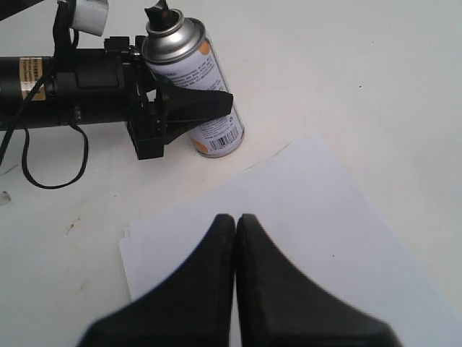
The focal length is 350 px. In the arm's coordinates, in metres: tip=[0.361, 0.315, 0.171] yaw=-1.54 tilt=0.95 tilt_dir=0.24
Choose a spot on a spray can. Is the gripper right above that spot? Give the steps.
Spray can: at (178, 54)
Where the gripper would land: (295, 330)
Error right in the image ~ -0.058 m
Error up in the image ~ 0.176 m
Image right, in the arm's axes = (cos(yaw), sin(yaw)) = (cos(-1.54), sin(-1.54)) = (0.031, -1.000)
Image up, in the arm's axes = (-sin(yaw), cos(yaw)) = (1.000, 0.031)
Move = error right * image right + error up * image up = -0.058 * (0.031, -1.000) + 0.176 * (1.000, 0.031) = (0.174, 0.063) m
New position = tip + move = (0.361, 0.315) + (0.174, 0.063) = (0.535, 0.378) m
Length of the move = sqrt(0.174**2 + 0.063**2) = 0.185 m
Lined up (within 0.02 m)? 0.185 >= 0.02, so no
